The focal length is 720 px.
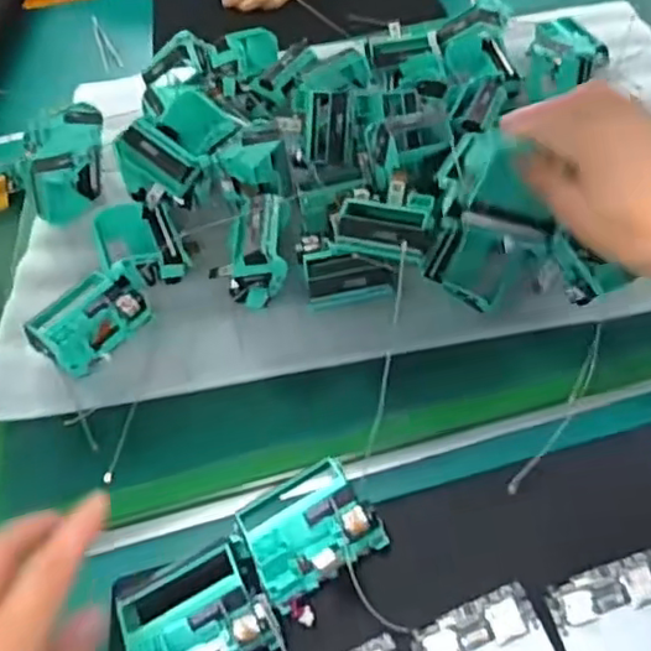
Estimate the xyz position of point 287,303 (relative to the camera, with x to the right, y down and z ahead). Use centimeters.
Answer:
(-2.7, -1.9, 55.7)

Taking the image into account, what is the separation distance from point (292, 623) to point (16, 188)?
517 millimetres

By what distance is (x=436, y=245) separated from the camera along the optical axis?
19.74 inches

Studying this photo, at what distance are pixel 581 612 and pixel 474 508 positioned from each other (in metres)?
0.103

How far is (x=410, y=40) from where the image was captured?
2.313 feet

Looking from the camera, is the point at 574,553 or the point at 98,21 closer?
the point at 574,553

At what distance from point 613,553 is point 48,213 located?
51.9 cm

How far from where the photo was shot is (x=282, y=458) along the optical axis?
1.779ft

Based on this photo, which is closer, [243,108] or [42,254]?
[42,254]

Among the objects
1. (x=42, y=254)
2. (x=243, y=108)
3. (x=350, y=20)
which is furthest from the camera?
(x=350, y=20)

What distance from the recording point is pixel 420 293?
1.689 ft

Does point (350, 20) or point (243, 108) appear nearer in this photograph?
point (243, 108)

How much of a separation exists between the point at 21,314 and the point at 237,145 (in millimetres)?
212

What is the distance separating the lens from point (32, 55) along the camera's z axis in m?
0.873

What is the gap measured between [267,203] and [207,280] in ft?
0.265

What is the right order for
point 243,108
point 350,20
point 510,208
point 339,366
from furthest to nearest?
point 350,20 > point 243,108 > point 339,366 > point 510,208

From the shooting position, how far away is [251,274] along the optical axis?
1.739ft

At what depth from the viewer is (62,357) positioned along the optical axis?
0.537 meters

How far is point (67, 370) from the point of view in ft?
1.783

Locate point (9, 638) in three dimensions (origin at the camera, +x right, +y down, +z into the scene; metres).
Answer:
(-0.122, 0.120, 0.323)

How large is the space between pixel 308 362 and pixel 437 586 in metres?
0.171

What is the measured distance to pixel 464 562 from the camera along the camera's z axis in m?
0.479

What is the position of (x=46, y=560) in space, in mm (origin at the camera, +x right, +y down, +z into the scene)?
(-119, 99, 348)
